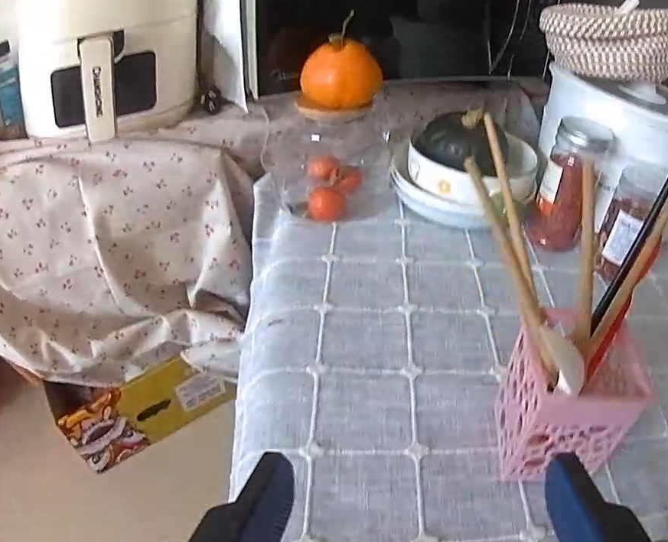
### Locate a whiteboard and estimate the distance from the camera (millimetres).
not in view

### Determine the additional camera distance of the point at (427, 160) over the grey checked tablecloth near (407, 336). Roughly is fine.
97 mm

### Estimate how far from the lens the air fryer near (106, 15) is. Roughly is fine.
421 mm

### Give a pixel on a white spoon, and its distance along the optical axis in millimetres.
(566, 363), 196 mm

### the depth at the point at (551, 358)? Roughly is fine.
194 mm

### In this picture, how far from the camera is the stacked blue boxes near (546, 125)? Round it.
no stacked blue boxes visible

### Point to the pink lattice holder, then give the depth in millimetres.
(572, 409), 223 mm

